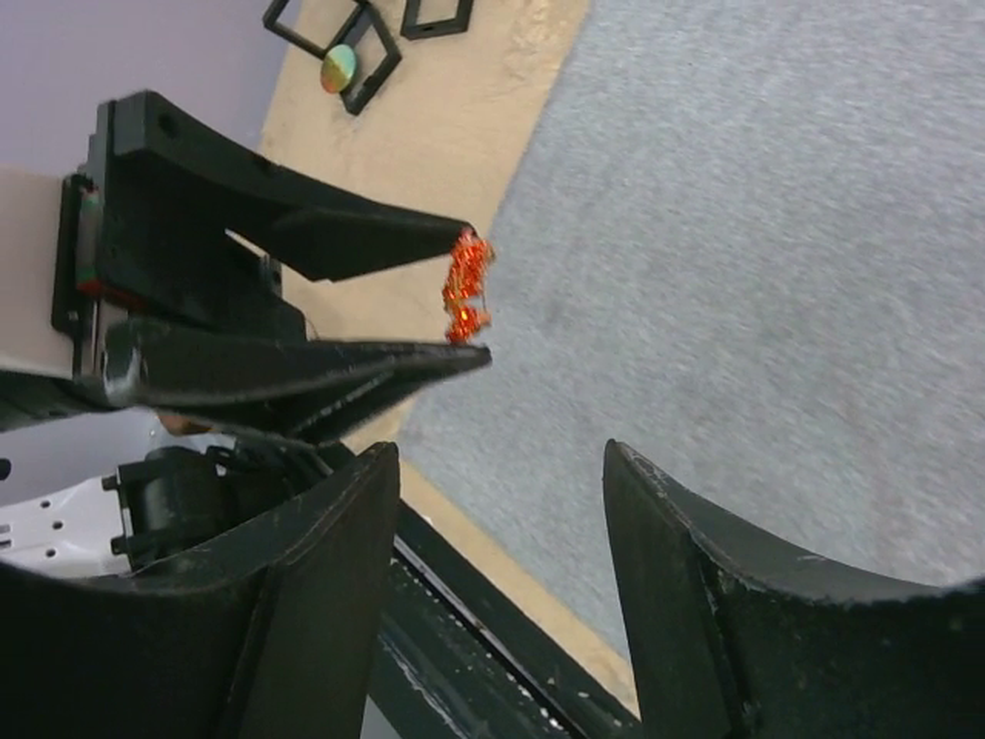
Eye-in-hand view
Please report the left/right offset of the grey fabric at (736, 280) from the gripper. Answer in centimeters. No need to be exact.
About 13 centimeters to the right.
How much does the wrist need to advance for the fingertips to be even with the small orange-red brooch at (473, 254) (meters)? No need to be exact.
Approximately 0.09 meters.
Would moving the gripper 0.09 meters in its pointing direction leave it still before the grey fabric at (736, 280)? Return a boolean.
true
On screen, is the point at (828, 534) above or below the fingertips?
The point at (828, 534) appears below the fingertips in the image.
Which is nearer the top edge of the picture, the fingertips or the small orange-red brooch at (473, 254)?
The small orange-red brooch at (473, 254) is closer to the top edge than the fingertips.
